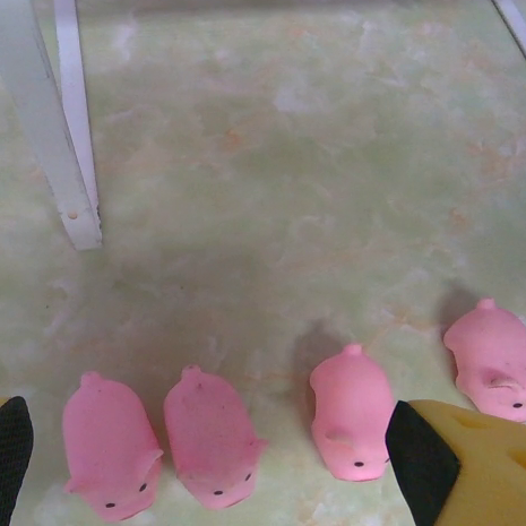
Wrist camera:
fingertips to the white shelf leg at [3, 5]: 4 inches
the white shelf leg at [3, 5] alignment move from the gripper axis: left 2 inches, up 3 inches
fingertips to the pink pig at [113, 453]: 3 inches
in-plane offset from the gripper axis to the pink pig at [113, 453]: left 1 inch, down 2 inches
